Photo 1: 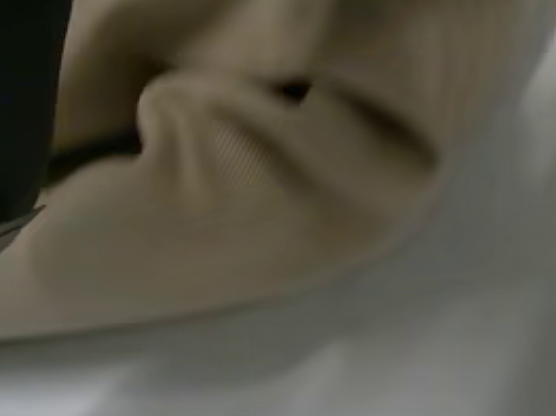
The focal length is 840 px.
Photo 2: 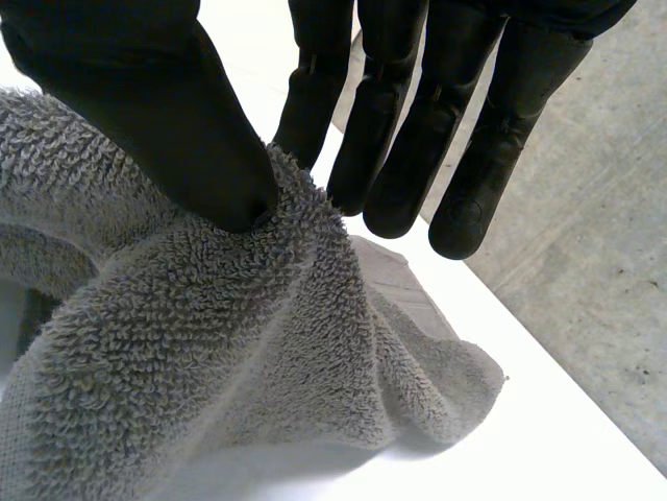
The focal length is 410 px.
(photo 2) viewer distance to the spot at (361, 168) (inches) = 6
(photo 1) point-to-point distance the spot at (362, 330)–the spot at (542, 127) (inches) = 3
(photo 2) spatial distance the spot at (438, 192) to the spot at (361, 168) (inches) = 25
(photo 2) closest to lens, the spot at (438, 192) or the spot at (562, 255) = spot at (562, 255)
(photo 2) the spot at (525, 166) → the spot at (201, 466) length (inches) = 25
